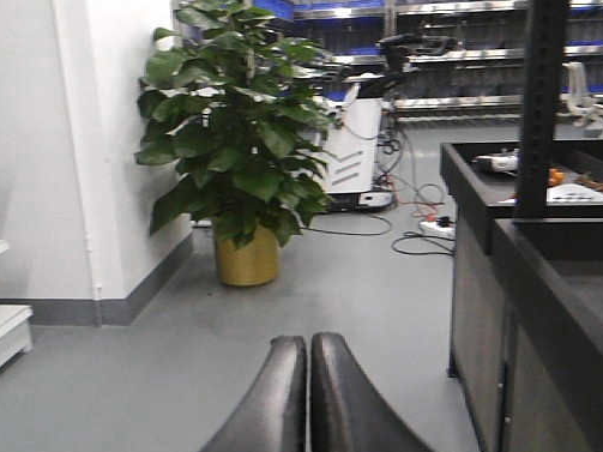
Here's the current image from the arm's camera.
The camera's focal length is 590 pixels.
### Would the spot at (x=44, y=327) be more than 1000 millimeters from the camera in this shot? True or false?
True.

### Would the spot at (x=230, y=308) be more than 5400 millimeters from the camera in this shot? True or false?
False.

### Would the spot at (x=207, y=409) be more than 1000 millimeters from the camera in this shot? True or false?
True.

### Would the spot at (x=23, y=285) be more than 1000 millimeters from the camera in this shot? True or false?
True.

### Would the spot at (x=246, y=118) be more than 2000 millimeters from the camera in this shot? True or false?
True.

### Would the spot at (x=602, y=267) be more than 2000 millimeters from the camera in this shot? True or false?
False.

